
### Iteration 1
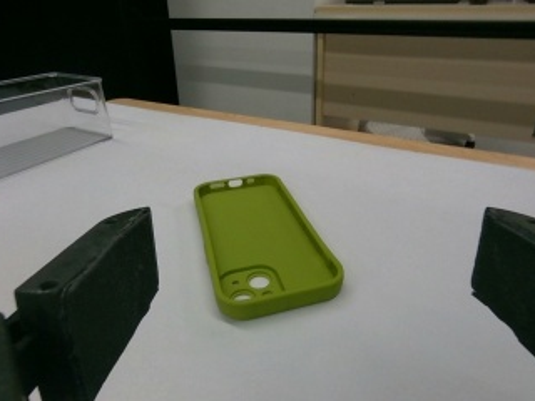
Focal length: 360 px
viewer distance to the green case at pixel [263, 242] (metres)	0.259
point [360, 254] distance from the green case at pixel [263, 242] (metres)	0.068
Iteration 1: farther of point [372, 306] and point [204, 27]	point [204, 27]

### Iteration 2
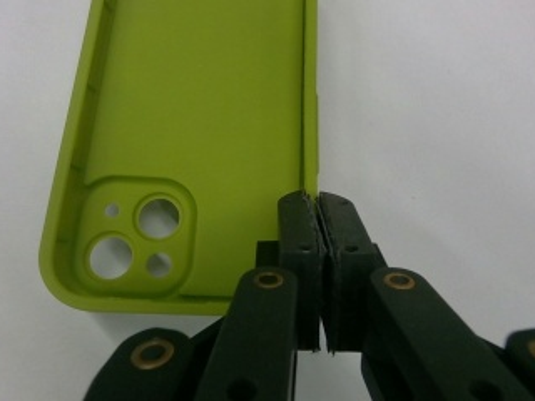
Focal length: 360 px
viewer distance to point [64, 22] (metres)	0.151
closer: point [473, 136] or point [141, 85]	point [141, 85]
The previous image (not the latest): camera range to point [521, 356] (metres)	0.168
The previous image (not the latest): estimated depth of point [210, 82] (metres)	1.792
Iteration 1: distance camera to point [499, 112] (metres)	1.244
